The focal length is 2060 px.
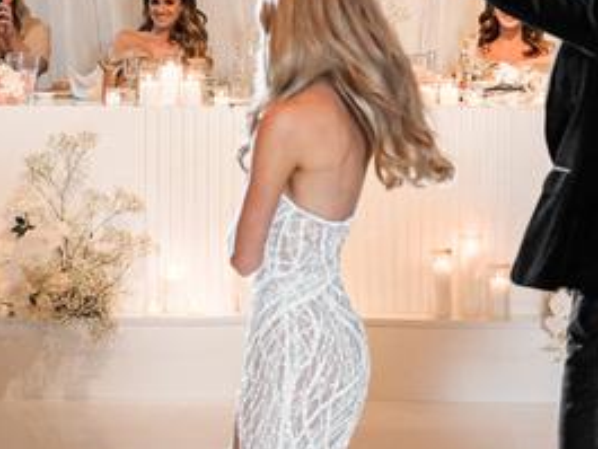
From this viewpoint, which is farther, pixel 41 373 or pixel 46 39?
pixel 46 39

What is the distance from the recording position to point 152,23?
885 centimetres

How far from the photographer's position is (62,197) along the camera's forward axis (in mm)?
6948

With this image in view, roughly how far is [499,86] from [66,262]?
1.60 metres

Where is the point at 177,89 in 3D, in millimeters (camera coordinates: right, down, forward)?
(-418, -465, 7119)

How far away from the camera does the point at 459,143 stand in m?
6.87

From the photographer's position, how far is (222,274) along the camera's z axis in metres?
6.94

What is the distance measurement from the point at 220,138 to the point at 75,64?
3340 millimetres

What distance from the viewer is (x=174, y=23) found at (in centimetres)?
875

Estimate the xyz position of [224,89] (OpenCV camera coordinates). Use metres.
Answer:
(-0.27, -0.48, 7.39)

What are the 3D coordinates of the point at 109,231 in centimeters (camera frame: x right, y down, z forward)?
(-63, 2, 693)

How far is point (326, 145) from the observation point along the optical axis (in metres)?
3.32

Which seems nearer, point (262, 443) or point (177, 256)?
point (262, 443)

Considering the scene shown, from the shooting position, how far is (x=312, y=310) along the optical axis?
11.1ft

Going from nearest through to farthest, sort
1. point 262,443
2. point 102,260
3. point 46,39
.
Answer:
point 262,443, point 102,260, point 46,39

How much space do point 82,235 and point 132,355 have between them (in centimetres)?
43

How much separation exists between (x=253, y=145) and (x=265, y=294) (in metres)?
0.25

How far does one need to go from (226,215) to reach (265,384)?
11.7 feet

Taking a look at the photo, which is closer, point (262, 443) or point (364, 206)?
point (262, 443)

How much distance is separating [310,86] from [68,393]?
3783 mm

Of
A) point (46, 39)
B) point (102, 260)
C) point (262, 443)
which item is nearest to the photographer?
point (262, 443)

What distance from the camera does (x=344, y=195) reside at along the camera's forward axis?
3.39 m

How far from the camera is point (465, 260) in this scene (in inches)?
269
